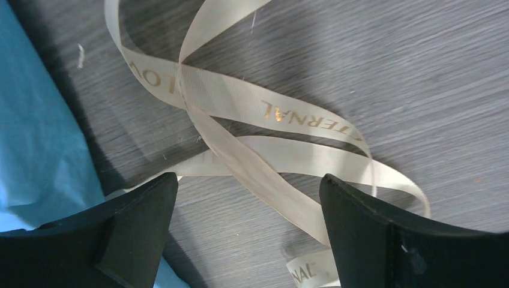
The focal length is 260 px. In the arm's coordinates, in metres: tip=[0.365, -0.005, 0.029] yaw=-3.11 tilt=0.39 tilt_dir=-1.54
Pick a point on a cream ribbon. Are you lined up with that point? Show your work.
Cream ribbon: at (249, 157)
Where the gripper would land: (246, 165)
Error right in the image ≈ 0.002 m
Error up in the image ≈ 0.005 m
Image right, in the arm's axes = (cos(yaw), sin(yaw)) = (cos(-3.11), sin(-3.11)) = (-1.000, -0.032)
Image up, in the arm's axes = (-sin(yaw), cos(yaw)) = (0.032, -1.000)
Move = error right × image right + error up × image up = 0.002 × (-1.000, -0.032) + 0.005 × (0.032, -1.000) = (-0.002, -0.005) m
Target = tip + move = (0.365, -0.005) + (-0.002, -0.005) = (0.363, -0.010) m
Length of the move = √((-0.002)² + (-0.005)²) = 0.005 m
Lined up (within 0.02 m)? 0.005 < 0.02, so yes
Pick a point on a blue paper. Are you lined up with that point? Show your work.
Blue paper: at (50, 185)
Where the gripper would land: (246, 165)
Error right in the image ≈ -0.095 m
Error up in the image ≈ 0.010 m (measured in the arm's xy plane; from this camera angle, the point appears below the landing spot)
Image right, in the arm's axes = (cos(yaw), sin(yaw)) = (cos(-3.11), sin(-3.11)) = (-1.000, -0.032)
Image up, in the arm's axes = (-sin(yaw), cos(yaw)) = (0.032, -1.000)
Move = error right × image right + error up × image up = -0.095 × (-1.000, -0.032) + 0.010 × (0.032, -1.000) = (0.095, -0.007) m
Target = tip + move = (0.365, -0.005) + (0.095, -0.007) = (0.460, -0.012) m
Length of the move = √(0.095² + (-0.007)²) = 0.095 m
Lined up (within 0.02 m)? 0.095 ≥ 0.02, so no
